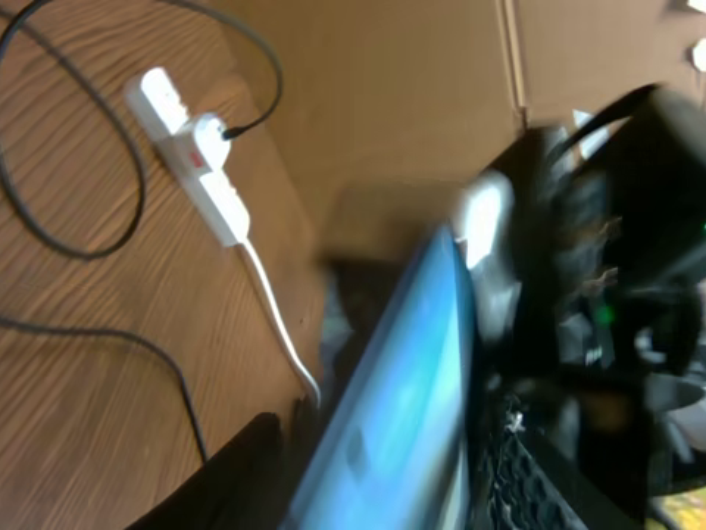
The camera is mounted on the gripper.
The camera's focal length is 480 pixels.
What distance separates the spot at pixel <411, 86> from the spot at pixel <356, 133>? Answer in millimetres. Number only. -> 124
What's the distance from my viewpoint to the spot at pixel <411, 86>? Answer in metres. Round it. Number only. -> 0.80
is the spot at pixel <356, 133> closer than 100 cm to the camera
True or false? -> true
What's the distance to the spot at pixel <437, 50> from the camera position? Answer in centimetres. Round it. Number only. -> 76
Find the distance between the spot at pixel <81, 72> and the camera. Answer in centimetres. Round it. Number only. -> 41
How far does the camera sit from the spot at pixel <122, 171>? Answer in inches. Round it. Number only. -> 17
